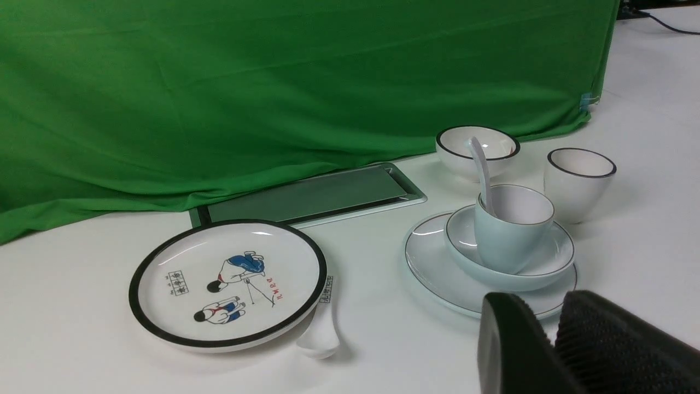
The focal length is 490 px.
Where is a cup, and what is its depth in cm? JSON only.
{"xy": [579, 170], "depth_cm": 61.2}
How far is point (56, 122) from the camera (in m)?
0.558
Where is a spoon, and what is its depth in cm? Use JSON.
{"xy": [317, 342], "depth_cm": 44.3}
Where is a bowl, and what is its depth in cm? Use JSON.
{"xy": [499, 144], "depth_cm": 71.0}
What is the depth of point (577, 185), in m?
0.571
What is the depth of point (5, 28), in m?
0.503
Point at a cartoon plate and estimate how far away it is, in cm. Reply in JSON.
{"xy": [227, 286], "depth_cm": 50.2}
